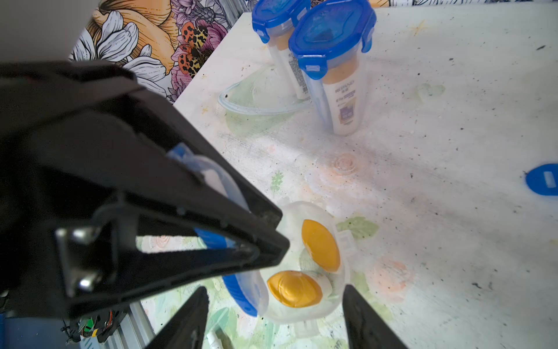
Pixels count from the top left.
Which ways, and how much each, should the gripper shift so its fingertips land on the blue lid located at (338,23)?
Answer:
Right by 65 mm, up by 135 mm, forward by 190 mm.
